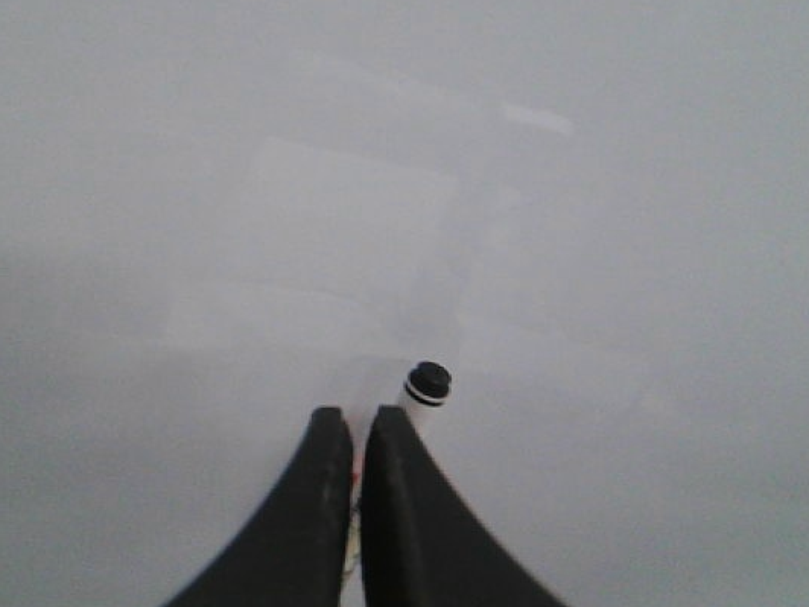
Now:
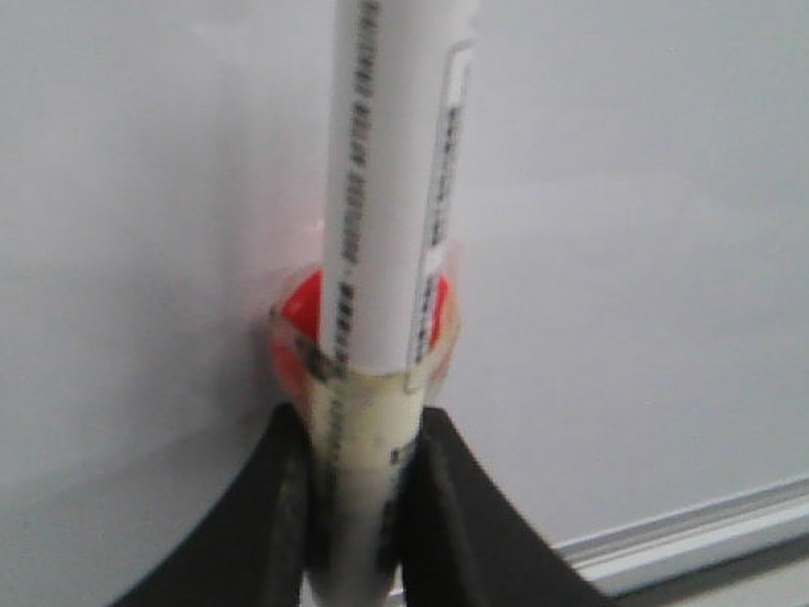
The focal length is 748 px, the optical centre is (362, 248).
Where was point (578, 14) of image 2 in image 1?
[502, 417]
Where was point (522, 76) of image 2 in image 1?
[476, 434]
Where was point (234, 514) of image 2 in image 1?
on the gripper
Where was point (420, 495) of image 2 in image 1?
on the gripper
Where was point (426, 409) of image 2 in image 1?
on the gripper
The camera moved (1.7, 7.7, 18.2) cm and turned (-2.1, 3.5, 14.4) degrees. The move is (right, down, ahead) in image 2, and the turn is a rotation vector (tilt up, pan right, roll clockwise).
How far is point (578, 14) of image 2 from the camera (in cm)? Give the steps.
Match in image 1: (502, 417)
Lens distortion: small
Corrected for the turn = (502, 417) rotated by (2.1, -3.5, -14.4) degrees = (488, 353)
Parallax in y = 353 - 14 = 339 px
Pixels from centre = 353 - 248 = 105 px
Depth = (focal length × move down - pixels from centre × move ahead) / parallax = (748 × 7.7 - 105 × 18.2) / 339 = (5759.6 - 1911) / 339 = 3848.6 / 339 = 11.4 cm
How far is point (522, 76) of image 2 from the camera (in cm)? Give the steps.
Match in image 1: (476, 434)
Lens distortion: small
Corrected for the turn = (476, 434) rotated by (2.1, -3.5, -14.4) degrees = (468, 376)
Parallax in y = 376 - 76 = 300 px
Pixels from centre = 376 - 248 = 128 px
Depth = (focal length × move down - pixels from centre × move ahead) / parallax = (748 × 7.7 - 128 × 18.2) / 300 = (5759.6 - 2329.6) / 300 = 3430 / 300 = 11.4 cm
